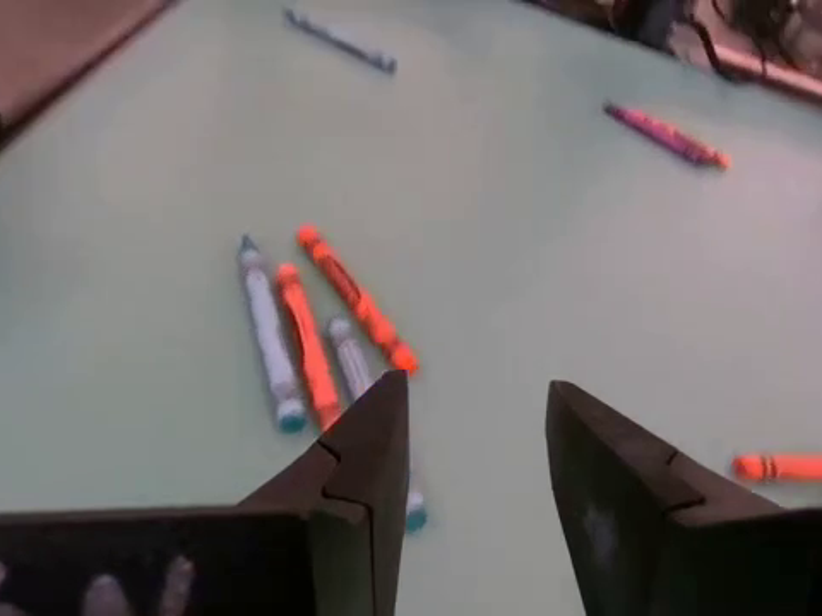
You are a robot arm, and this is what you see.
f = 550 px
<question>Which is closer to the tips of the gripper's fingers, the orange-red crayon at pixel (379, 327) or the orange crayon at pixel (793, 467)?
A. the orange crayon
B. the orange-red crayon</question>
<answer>B</answer>
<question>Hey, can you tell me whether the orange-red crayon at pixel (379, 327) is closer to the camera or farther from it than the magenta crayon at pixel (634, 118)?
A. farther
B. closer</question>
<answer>B</answer>
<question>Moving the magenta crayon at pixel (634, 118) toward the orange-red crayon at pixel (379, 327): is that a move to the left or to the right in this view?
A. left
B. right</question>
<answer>A</answer>
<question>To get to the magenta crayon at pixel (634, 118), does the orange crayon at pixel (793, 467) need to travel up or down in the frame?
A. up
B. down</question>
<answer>A</answer>
